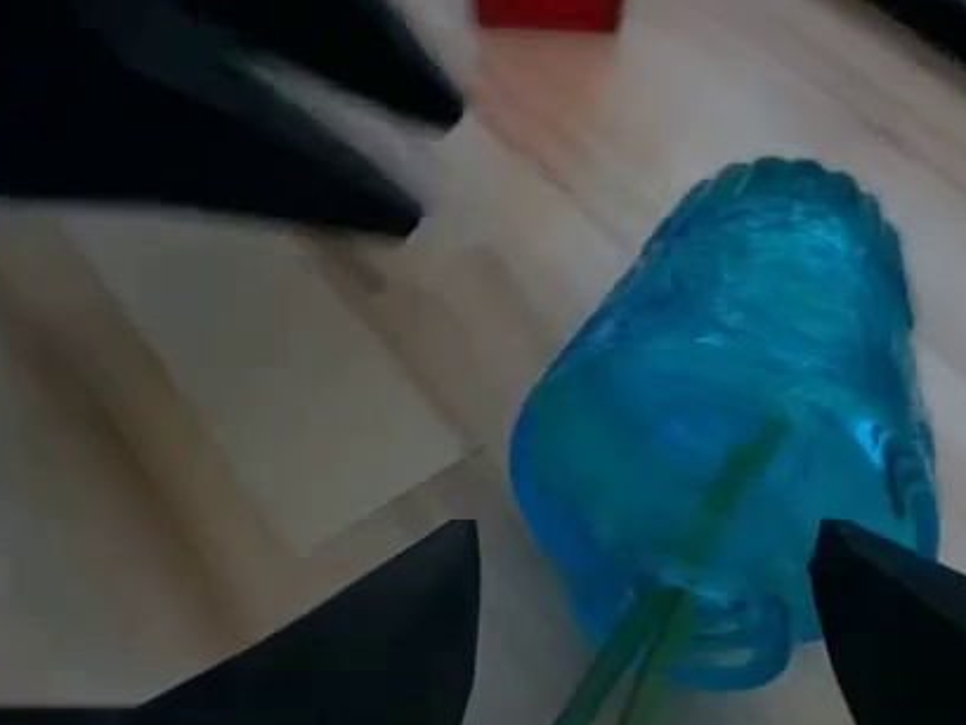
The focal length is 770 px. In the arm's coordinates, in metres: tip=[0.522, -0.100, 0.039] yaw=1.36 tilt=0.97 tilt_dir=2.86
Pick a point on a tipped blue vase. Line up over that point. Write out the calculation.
Tipped blue vase: pixel (730, 405)
Going straight down, the gripper lands at: (638, 598)
Offset right in the picture ~ 0.011 m
Offset up in the picture ~ 0.020 m
Picture right, in the arm's axes = (cos(yaw), sin(yaw)) = (cos(1.36), sin(1.36)) = (0.209, 0.978)
Picture up, in the arm's axes = (-sin(yaw), cos(yaw)) = (-0.978, 0.209)
Move = offset right * picture right + offset up * picture up = 0.011 * (0.209, 0.978) + 0.020 * (-0.978, 0.209) = (-0.017, 0.015) m
Goal = tip + move = (0.522, -0.100) + (-0.017, 0.015) = (0.505, -0.085) m
Length of the move = sqrt((-0.017)**2 + 0.015**2) = 0.023 m
Lined up to begin with (within 0.02 m)? 0.023 >= 0.02, so no
